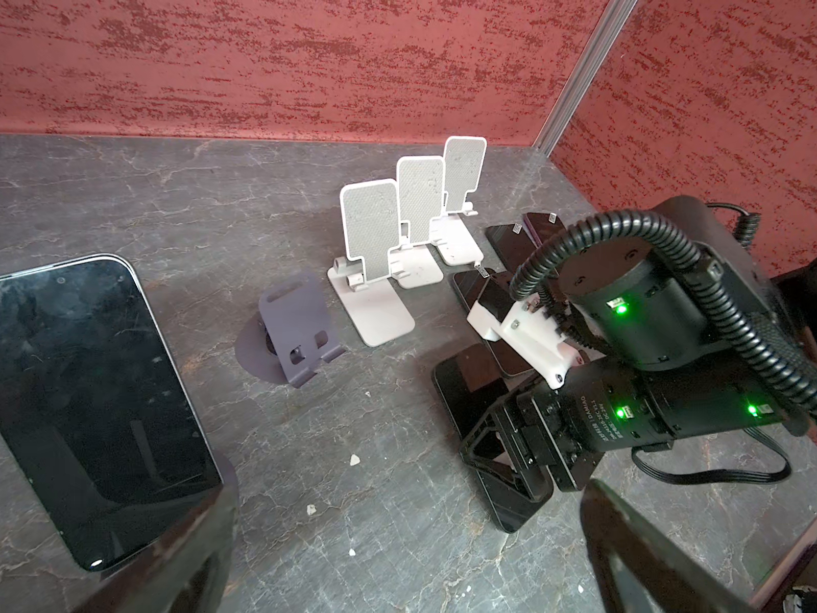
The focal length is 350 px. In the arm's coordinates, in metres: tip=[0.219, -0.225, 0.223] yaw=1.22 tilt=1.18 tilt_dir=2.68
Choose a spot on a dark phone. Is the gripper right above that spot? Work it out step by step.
Dark phone: pixel (469, 282)
Where the gripper would land: (330, 574)
Gap right in the image: about 0.140 m
Gap up in the image: about 0.295 m
Image right, in the arm's axes = (cos(yaw), sin(yaw)) = (cos(1.22), sin(1.22)) = (0.344, 0.939)
Image up, in the arm's axes = (-sin(yaw), cos(yaw)) = (-0.939, 0.344)
Move = gap right * image right + gap up * image up = 0.140 * (0.344, 0.939) + 0.295 * (-0.939, 0.344) = (-0.229, 0.233) m
Target = tip + move = (0.219, -0.225) + (-0.229, 0.233) = (-0.010, 0.008) m
Distance to move = sqrt((-0.229)^2 + 0.233^2) = 0.327 m
Lined up (within 0.02 m)? 0.327 >= 0.02, so no
